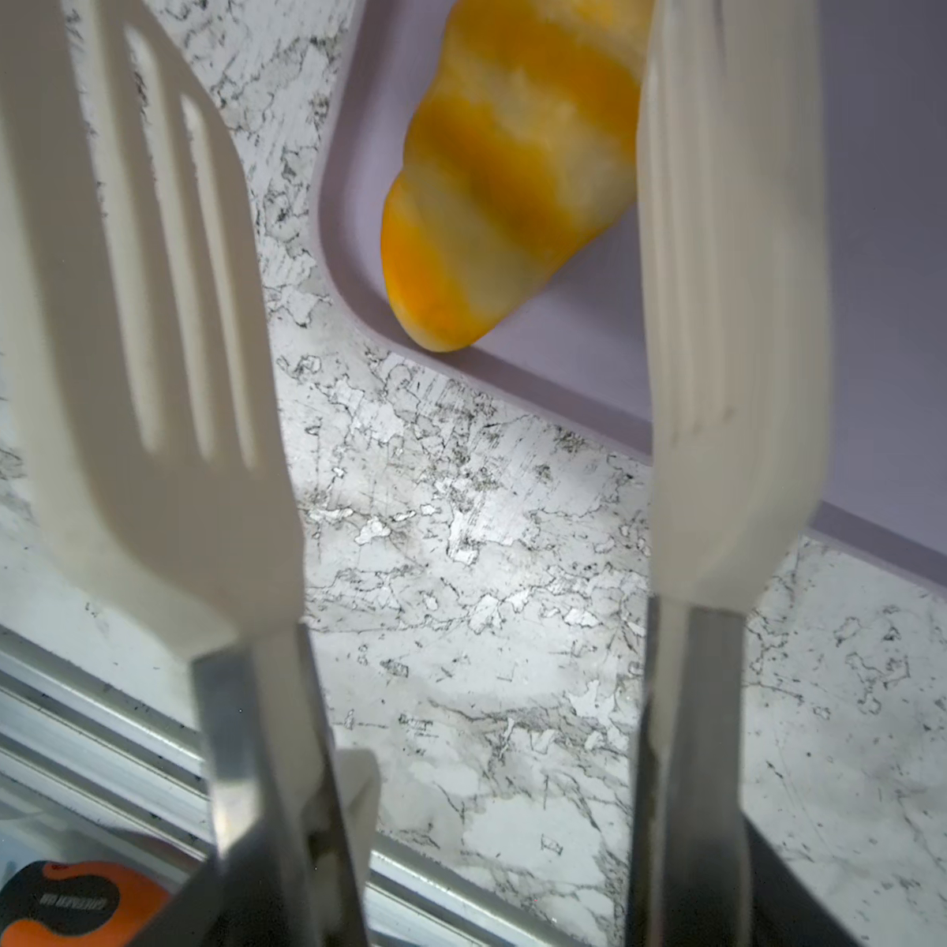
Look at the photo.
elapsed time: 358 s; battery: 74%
How much reach is still needed along the approach axis to get level with the point at (x=73, y=902)? (in cm)
5.2
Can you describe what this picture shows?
Two pale slotted gripper fingers are held above a white marbled surface, where an orange and cream striped object sits on a shallow tray.
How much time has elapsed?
The elapsed time is 358 seconds.
how far ahead of the gripper tips is the point at (x=516, y=164) along its axis
(in cm)
7.7
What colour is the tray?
Pale purple
